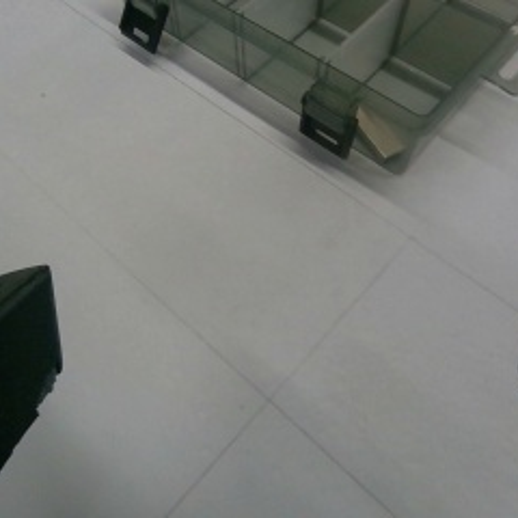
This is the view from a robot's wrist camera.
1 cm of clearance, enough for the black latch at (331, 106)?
nope
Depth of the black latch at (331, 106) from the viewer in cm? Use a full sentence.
The depth of the black latch at (331, 106) is 19.8 cm.
